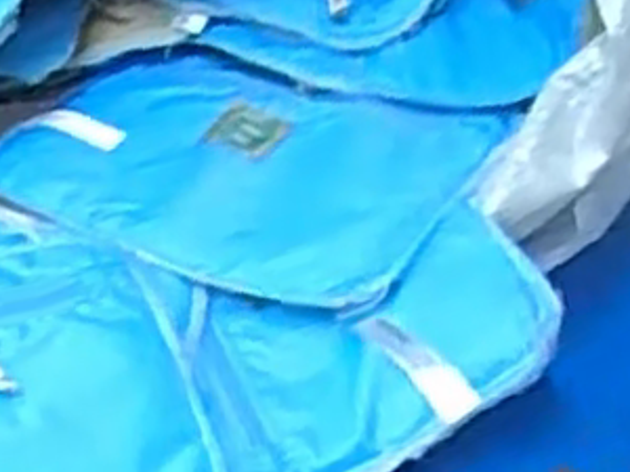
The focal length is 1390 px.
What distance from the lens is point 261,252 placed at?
0.61m

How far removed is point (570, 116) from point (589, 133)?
0.034 ft

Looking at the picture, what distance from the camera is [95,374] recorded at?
55.8 cm

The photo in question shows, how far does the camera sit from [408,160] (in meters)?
0.64

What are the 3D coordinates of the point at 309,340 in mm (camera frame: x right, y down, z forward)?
(-2, 43, 574)

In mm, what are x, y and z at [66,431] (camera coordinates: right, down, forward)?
(-97, 76, 536)

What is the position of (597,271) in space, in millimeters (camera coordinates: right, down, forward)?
(131, 18, 694)

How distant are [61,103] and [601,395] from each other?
296mm

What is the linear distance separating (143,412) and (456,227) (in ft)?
0.50

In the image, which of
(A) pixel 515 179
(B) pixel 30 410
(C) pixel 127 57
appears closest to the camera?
(B) pixel 30 410

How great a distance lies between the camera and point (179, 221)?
0.63m

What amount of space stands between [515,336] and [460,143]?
0.11 m

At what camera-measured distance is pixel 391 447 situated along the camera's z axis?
549mm

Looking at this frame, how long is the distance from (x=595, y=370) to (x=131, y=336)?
0.20m

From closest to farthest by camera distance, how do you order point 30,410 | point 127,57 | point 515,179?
point 30,410 < point 515,179 < point 127,57

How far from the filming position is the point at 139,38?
2.374 ft

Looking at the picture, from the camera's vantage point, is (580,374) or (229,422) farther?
(580,374)

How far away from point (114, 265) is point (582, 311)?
0.710 feet

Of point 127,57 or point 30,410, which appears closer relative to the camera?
point 30,410

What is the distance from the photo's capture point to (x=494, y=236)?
59.5 cm

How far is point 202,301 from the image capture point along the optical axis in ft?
1.95

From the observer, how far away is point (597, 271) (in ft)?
2.28
